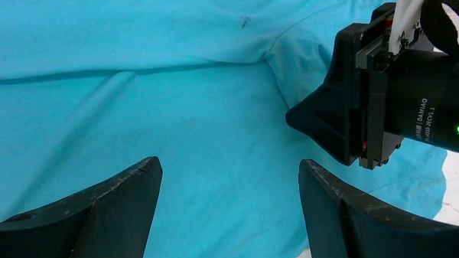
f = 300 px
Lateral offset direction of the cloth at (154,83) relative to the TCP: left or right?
Left
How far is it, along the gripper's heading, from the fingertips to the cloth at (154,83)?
0.107 m
